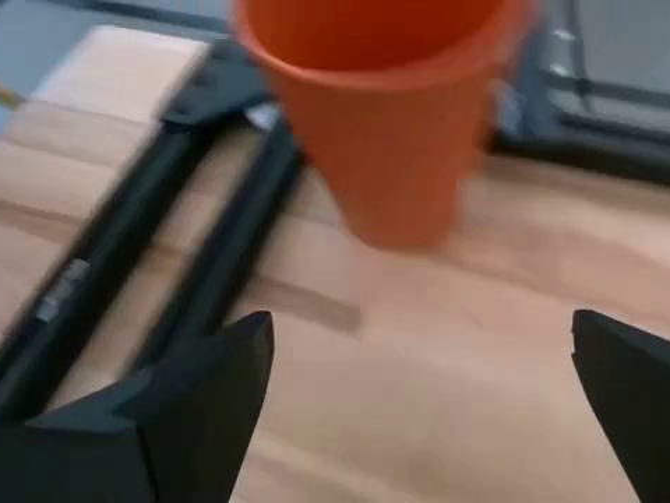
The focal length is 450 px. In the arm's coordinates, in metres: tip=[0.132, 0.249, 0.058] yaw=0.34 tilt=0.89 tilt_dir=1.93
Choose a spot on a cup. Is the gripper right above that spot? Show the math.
Cup: pixel (384, 113)
Going straight down, the gripper lands at: (419, 403)
Error right in the image ≈ -0.010 m
Error up in the image ≈ 0.050 m
Image right, in the arm's axes = (cos(yaw), sin(yaw)) = (cos(0.34), sin(0.34)) = (0.943, 0.333)
Image up, in the arm's axes = (-sin(yaw), cos(yaw)) = (-0.333, 0.943)
Move = error right × image right + error up × image up = -0.010 × (0.943, 0.333) + 0.050 × (-0.333, 0.943) = (-0.026, 0.044) m
Goal = tip + move = (0.132, 0.249) + (-0.026, 0.044) = (0.106, 0.293) m
Length of the move = √((-0.026)² + 0.044²) = 0.051 m
Lined up (within 0.02 m)? 0.051 ≥ 0.02, so no
